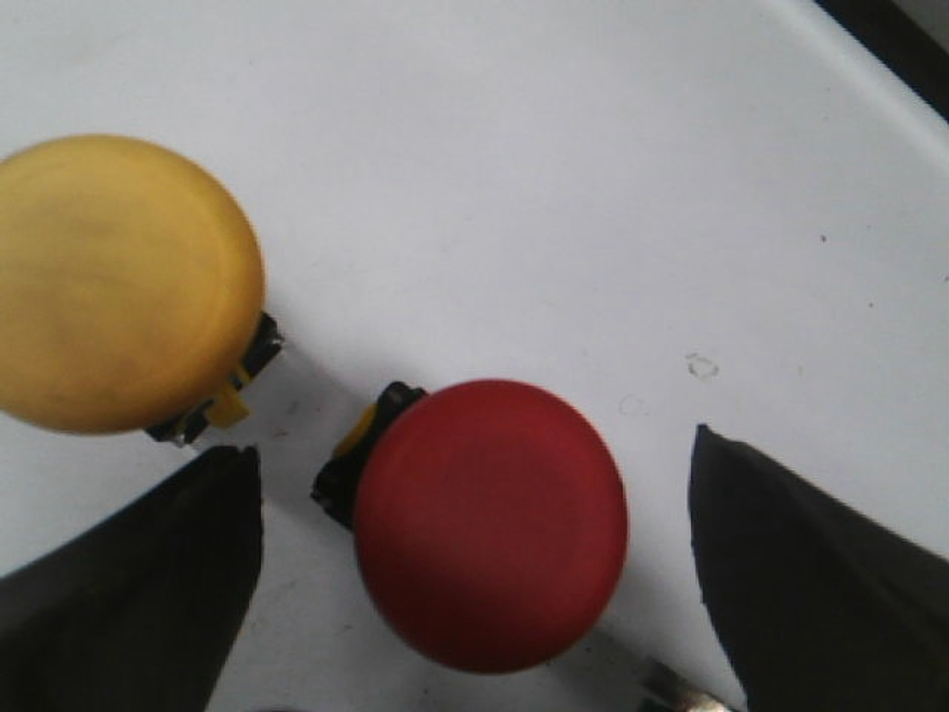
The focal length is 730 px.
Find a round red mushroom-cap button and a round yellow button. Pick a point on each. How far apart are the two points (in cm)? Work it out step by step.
Round red mushroom-cap button: at (488, 522), depth ≈ 9.7 cm
Round yellow button: at (123, 282), depth ≈ 9.0 cm
Gap in the image plane ≈ 5.5 cm
Depth gap = 9.7 - 9.0 = 0.7 cm
Straight-line distance = √(gap in the image plane² + depth gap²) = √(5.5² + 0.7²) = 5.5 cm
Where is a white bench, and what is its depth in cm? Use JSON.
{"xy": [593, 180], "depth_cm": 19.5}
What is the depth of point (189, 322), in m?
0.092
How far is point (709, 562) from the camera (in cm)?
11.1
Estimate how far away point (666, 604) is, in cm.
18.1
